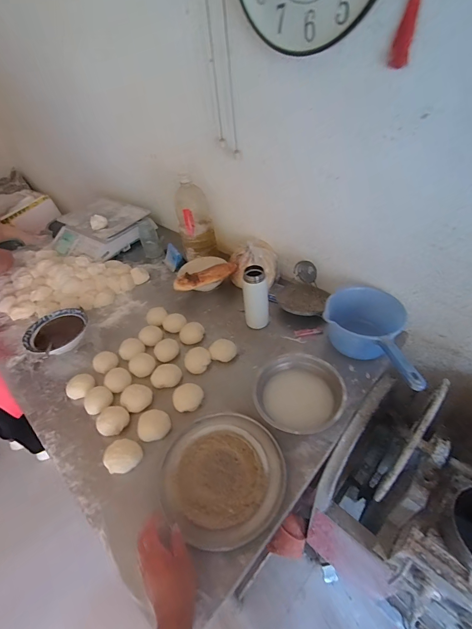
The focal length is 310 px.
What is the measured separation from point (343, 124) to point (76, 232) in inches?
44.00

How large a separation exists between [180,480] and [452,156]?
2.555 ft

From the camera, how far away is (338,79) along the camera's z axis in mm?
598

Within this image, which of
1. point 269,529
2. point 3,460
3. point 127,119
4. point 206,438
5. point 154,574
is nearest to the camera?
point 154,574

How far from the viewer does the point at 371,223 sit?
2.412 ft

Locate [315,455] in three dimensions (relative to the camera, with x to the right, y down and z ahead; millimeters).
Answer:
(159, 283, 630)

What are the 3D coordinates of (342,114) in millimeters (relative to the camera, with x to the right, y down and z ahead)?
(219, -410, 632)

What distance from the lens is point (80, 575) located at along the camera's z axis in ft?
3.31

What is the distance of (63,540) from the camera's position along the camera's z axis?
1051 mm

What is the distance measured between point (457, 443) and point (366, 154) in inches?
26.82

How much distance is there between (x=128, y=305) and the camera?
1.05 meters

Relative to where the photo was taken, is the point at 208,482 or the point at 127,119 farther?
the point at 127,119

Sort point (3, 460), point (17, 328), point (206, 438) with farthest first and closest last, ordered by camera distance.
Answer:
point (3, 460)
point (17, 328)
point (206, 438)

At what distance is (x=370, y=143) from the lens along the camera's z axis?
62.9 centimetres

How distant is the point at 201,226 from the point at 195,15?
0.54m

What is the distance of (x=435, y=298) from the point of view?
29.44 inches

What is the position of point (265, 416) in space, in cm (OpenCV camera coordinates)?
(6.2, 21.2, 65.3)

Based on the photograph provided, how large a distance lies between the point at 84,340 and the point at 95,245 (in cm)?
47.6

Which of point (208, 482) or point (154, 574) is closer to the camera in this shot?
point (154, 574)

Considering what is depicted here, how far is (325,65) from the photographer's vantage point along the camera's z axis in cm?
60.1

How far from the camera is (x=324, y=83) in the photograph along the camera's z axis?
2.046 feet

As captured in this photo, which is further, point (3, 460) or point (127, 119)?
point (3, 460)

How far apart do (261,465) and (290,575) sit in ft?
2.62
